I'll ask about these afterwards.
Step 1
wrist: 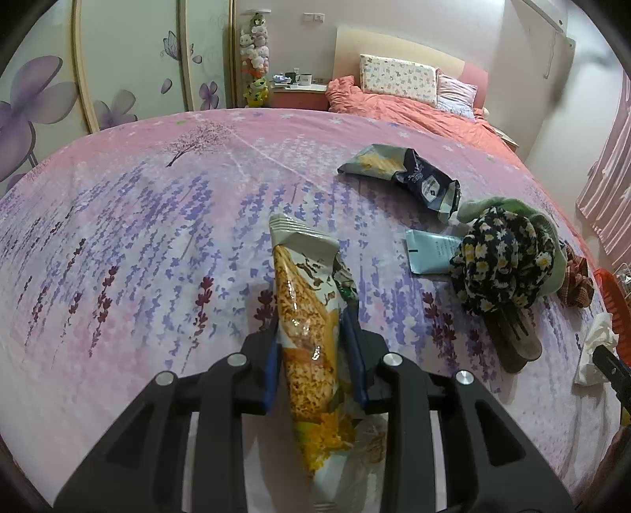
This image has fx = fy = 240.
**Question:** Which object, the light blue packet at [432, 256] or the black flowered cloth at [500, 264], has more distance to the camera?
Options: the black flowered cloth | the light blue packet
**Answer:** the light blue packet

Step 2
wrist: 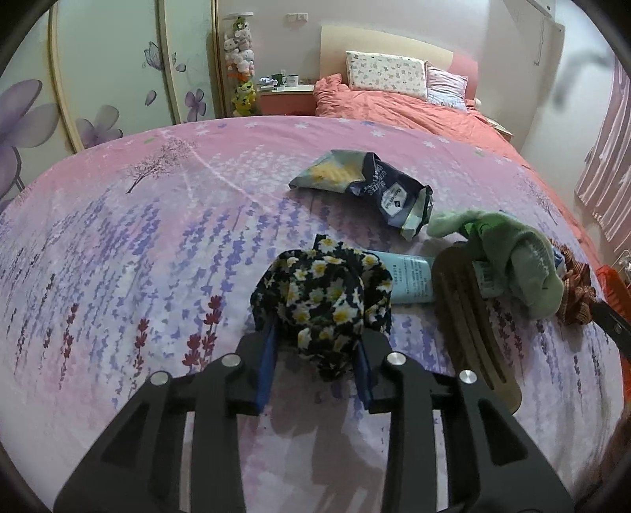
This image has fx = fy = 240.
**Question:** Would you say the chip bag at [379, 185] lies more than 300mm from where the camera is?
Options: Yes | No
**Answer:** No

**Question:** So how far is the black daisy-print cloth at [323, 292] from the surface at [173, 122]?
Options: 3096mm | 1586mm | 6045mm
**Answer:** 1586mm

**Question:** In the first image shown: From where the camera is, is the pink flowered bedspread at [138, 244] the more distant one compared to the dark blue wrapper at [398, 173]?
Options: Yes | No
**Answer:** No

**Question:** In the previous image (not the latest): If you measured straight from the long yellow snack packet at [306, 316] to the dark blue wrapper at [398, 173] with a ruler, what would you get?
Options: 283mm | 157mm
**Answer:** 157mm

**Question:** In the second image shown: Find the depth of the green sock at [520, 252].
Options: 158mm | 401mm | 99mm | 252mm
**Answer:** 99mm

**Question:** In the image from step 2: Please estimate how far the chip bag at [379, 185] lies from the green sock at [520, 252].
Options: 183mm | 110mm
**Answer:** 110mm

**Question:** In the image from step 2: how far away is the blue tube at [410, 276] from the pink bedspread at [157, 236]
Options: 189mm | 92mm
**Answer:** 189mm

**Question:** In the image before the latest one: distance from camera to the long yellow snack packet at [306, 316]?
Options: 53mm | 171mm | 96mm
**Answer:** 96mm

